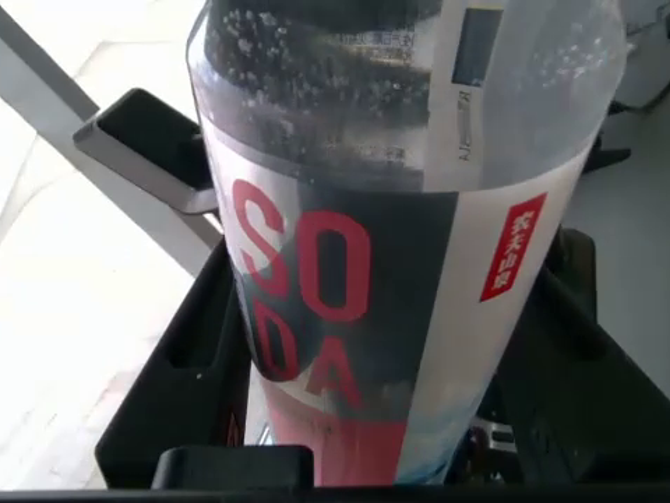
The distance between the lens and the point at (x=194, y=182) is 274 mm.
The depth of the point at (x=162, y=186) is 272 mm.
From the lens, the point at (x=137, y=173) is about 270 mm away.
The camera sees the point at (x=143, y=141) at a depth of 272 mm.
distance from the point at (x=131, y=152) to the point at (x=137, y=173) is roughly 13 mm
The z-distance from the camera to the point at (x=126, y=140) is 267 mm.
